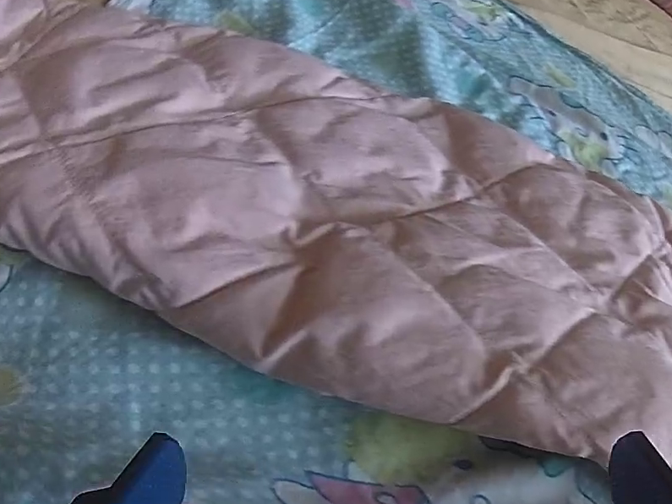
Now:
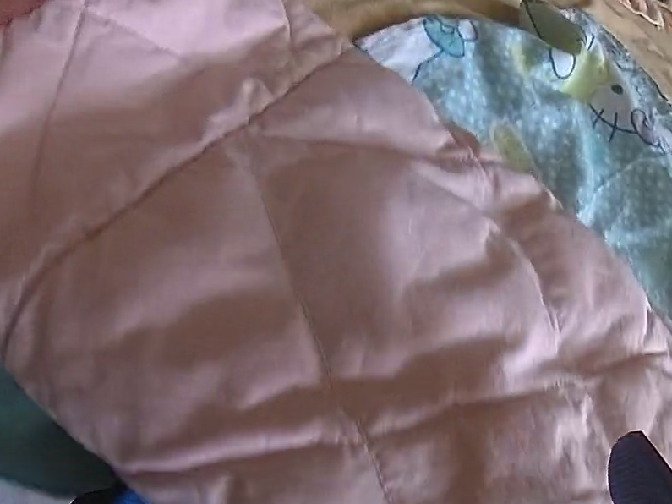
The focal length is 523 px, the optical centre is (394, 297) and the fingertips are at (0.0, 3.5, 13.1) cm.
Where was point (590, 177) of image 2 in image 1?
[305, 22]
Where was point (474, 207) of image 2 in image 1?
[157, 50]
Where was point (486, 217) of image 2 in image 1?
[166, 53]
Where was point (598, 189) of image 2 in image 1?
[318, 30]
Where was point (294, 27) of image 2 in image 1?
[49, 9]
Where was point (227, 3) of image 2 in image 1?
[4, 10]
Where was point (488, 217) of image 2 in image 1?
[169, 53]
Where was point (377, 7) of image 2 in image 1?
out of view
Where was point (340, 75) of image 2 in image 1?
[70, 20]
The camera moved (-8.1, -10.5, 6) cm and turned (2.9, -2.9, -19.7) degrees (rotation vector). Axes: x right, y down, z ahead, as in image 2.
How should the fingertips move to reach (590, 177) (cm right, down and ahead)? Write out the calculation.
In image 1: (305, 22)
Lens distortion: too large to triangulate
Estimated depth ≈ 24.4 cm
Right of the camera ≈ 9.8 cm
Down from the camera ≈ -6.0 cm
Offset = (right, down, depth) − fingertips = (9.8, -6.0, 24.4) − (0.0, 3.5, 13.1) = (9.8, -9.5, 11.3) cm
Between the fingers? no
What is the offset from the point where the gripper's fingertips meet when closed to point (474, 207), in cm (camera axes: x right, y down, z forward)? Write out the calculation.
In image 1: (157, 50)
Lens distortion: too large to triangulate
Estimated depth ≈ 15.0 cm
Right of the camera = (x − centre x) × depth ÷ focal length = (474 − 394) × 15.0 ÷ 523 = 2.3 cm
Down from the camera = (y − centre y) × depth ÷ focal length = (207 − 297) × 15.0 ÷ 523 = -2.6 cm
Offset = (right, down, depth) − fingertips = (2.3, -2.6, 15.0) − (0.0, 3.5, 13.1) = (2.3, -6.1, 1.9) cm
Between the fingers? no
